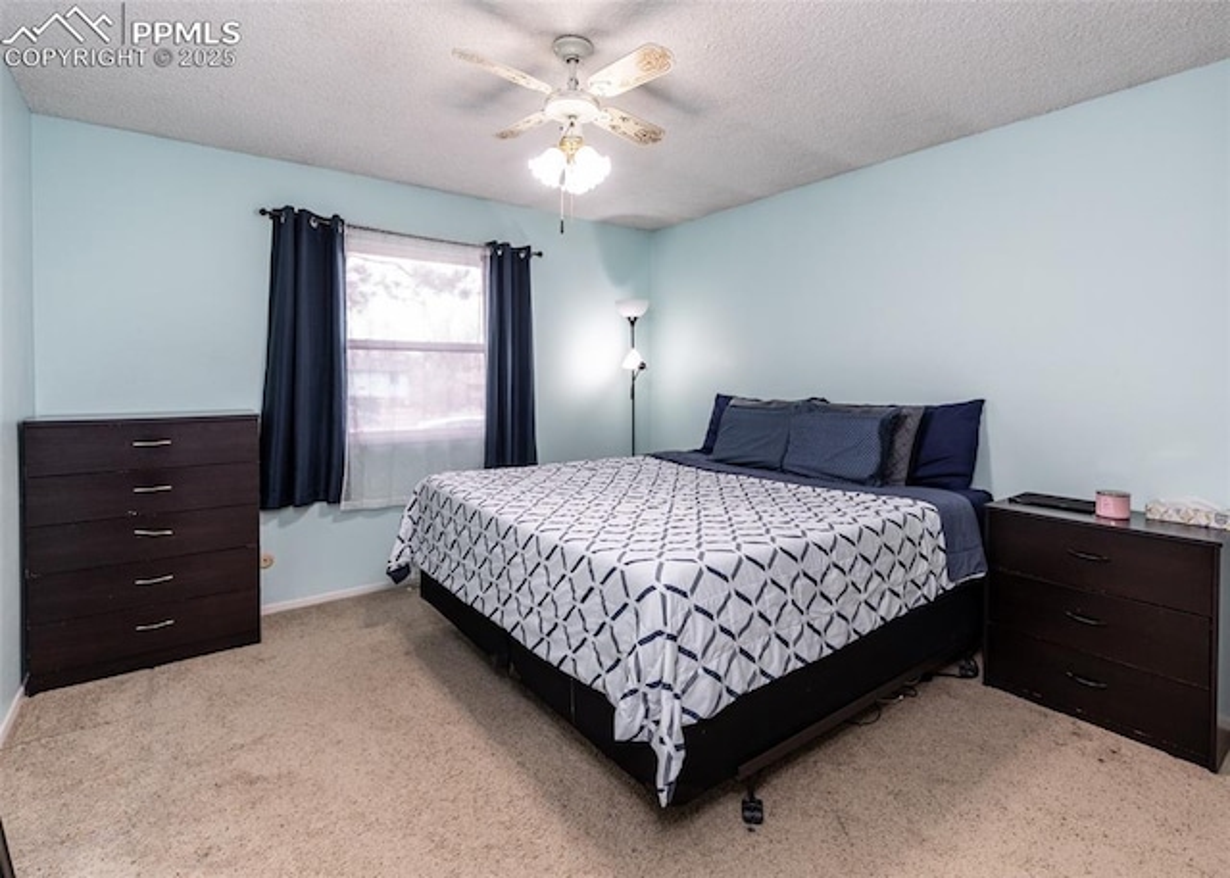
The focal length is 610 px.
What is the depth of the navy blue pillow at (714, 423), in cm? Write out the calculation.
Edge pixels: (725, 394), (701, 452)
Physical span ~ 41.8 cm
Apparent span = sqrt((725 - 701)**2 + (452 - 394)**2) = 63 px
Distance from the camera = focal length * physical span / apparent span = 610 * 41.8 / 63 = 404.7 cm
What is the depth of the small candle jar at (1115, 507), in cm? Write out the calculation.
Edge pixels: (1094, 505), (1131, 505)
Physical span ~ 13.7 cm
Apparent span = 1131 - 1094 = 37 px
Distance from the camera = focal length * physical span / apparent span = 610 * 13.7 / 37 = 225.9 cm
